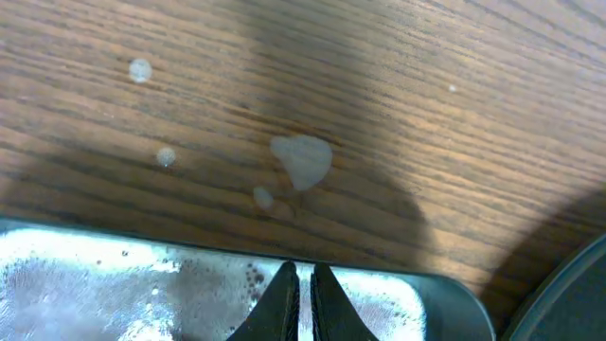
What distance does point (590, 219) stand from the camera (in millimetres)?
171

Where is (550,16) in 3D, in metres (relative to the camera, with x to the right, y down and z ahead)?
(0.145, -0.092, 0.181)

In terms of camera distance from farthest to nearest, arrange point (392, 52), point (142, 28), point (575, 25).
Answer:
point (575, 25)
point (392, 52)
point (142, 28)

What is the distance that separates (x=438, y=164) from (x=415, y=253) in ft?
0.15

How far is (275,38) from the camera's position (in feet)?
0.47

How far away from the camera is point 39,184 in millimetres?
116

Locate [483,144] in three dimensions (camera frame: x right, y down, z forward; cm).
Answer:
(9.3, -1.4, 16.1)

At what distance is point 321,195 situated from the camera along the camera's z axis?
0.457ft

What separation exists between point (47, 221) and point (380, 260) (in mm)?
135

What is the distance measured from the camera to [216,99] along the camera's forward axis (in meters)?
0.13

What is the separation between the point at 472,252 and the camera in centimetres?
15.3

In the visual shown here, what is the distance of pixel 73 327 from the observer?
111mm

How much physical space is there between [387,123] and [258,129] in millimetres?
63

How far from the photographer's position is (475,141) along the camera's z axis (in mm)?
160

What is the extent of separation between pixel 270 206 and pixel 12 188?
9.7 centimetres

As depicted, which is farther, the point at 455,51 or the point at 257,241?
the point at 455,51

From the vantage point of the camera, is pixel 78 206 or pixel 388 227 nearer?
pixel 78 206

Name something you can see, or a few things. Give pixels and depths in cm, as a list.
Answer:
- wet grey tray (85, 283): 11.2 cm
